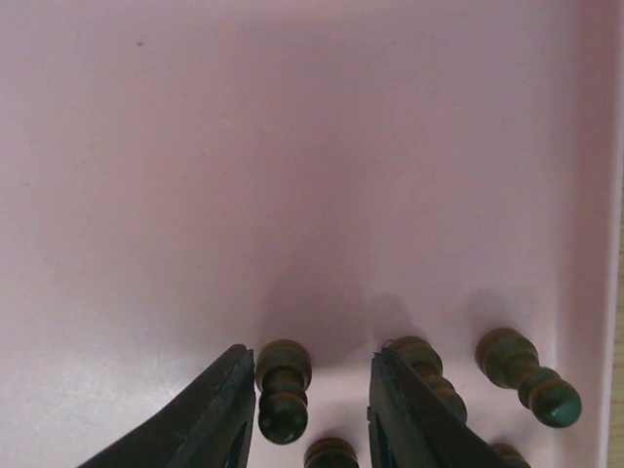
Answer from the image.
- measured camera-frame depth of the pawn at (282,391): 88 mm
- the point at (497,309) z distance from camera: 109 mm
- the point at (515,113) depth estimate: 100 mm
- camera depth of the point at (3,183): 93 mm
